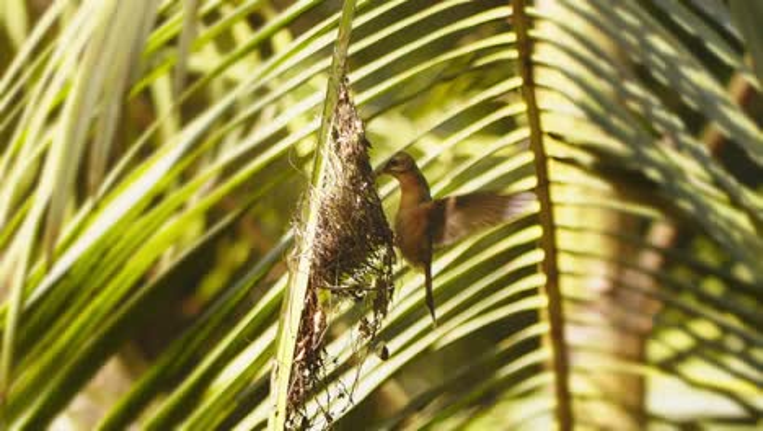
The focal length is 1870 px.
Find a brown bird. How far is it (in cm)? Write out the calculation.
Position in the image: (441, 216)
Edges: (395, 219), (533, 199)
Span in the image = √((533 − 395)² + (219 − 199)²) = 139 px
Physical span ≈ 7.5 cm
Depth = focal length × physical span ÷ span in the image = 1870 × 7.5 ÷ 139 = 100.9 cm
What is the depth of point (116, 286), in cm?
108.0
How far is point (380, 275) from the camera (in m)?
0.942
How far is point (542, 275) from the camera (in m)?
1.188
